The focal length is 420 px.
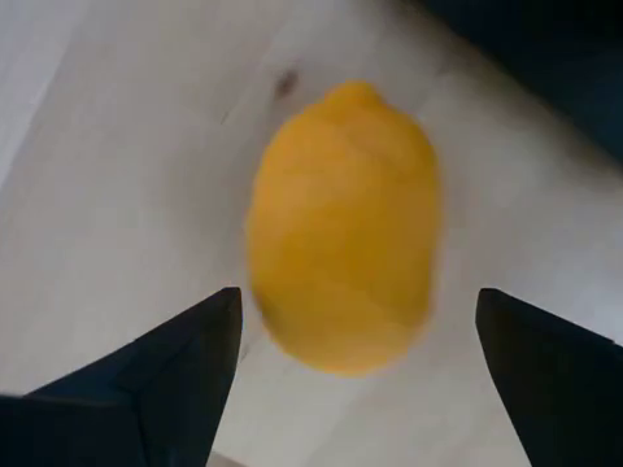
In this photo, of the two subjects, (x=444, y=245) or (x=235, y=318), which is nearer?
(x=235, y=318)

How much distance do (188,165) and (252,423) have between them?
4.02 inches

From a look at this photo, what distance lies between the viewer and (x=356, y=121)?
0.323ft

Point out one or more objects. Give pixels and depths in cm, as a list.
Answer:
- lemon (344, 227): 9.6 cm

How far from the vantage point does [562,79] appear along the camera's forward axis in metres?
0.107

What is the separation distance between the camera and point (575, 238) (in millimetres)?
139

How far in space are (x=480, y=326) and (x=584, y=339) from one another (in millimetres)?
35

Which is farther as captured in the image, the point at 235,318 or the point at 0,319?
the point at 0,319

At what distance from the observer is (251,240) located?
0.107 m

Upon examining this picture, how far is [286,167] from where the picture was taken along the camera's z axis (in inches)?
3.94

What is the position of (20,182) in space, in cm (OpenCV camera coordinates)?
(-9.2, -1.6, 13.4)

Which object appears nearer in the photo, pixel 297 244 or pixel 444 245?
pixel 297 244

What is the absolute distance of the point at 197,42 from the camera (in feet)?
0.394

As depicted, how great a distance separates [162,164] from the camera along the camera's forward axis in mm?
132

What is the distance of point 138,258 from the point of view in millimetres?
142

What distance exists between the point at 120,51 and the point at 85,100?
0.018 meters

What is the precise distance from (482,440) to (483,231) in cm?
9.0

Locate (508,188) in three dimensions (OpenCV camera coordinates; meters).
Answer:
(0.064, -0.014, 0.134)
